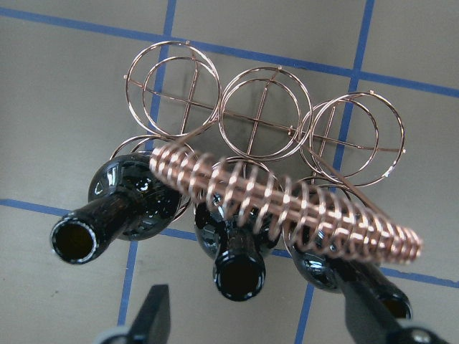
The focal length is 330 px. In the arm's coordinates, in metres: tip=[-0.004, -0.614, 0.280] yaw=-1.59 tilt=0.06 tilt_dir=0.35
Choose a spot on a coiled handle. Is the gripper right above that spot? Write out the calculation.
Coiled handle: pixel (287, 204)
Going straight down, the gripper lands at: (255, 285)
Gap right in the picture ≈ 0.008 m
Gap up in the picture ≈ 0.052 m
Picture right, in the arm's axes = (cos(yaw), sin(yaw)) = (cos(-1.59), sin(-1.59)) = (-0.019, -1.000)
Picture up, in the arm's axes = (-sin(yaw), cos(yaw)) = (1.000, -0.019)
Move = gap right · picture right + gap up · picture up = 0.008 · (-0.019, -1.000) + 0.052 · (1.000, -0.019) = (0.052, -0.009) m
Goal = tip + move = (-0.004, -0.614) + (0.052, -0.009) = (0.048, -0.623) m
Distance to move = √(0.052² + (-0.009)²) = 0.053 m
Lined up (within 0.02 m)? 0.053 ≥ 0.02, so no
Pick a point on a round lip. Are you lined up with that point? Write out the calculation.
Round lip: pixel (238, 275)
Going straight down, the gripper lands at: (255, 285)
Gap right in the picture ≈ -0.008 m
Gap up in the picture ≈ 0.006 m
Picture right, in the arm's axes = (cos(yaw), sin(yaw)) = (cos(-1.59), sin(-1.59)) = (-0.019, -1.000)
Picture up, in the arm's axes = (-sin(yaw), cos(yaw)) = (1.000, -0.019)
Move = gap right · picture right + gap up · picture up = -0.008 · (-0.019, -1.000) + 0.006 · (1.000, -0.019) = (0.006, 0.008) m
Goal = tip + move = (-0.004, -0.614) + (0.006, 0.008) = (0.002, -0.606) m
Distance to move = √(0.006² + 0.008²) = 0.010 m
Lined up (within 0.02 m)? 0.010 < 0.02, so yes
